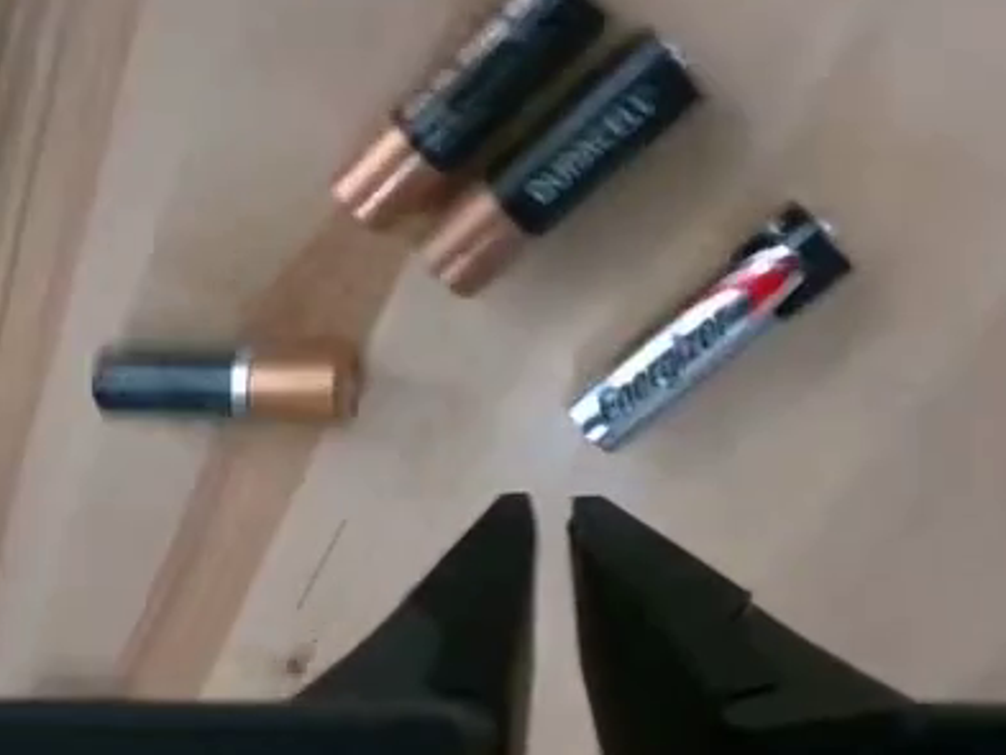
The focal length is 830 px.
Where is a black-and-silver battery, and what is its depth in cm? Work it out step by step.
Position in the image: (792, 262)
Edge pixels: (585, 437), (830, 227)
Size in pixels = √((830 − 585)² + (437 − 227)²) = 323 px
Actual size ≈ 5.0 cm
Distance from the camera = focal length × actual size ÷ size in pixels = 830 × 5.0 ÷ 323 = 12.8 cm
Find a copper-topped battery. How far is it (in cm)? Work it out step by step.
Position in the image: (546, 24)
Edge pixels: (441, 70), (502, 127)
Size in pixels = √((502 − 441)² + (127 − 70)²) = 83 px
Actual size ≈ 1.2 cm
Distance from the camera = focal length × actual size ÷ size in pixels = 830 × 1.2 ÷ 83 = 12.0 cm
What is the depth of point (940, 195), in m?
0.126
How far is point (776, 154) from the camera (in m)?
0.128
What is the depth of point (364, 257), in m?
0.148
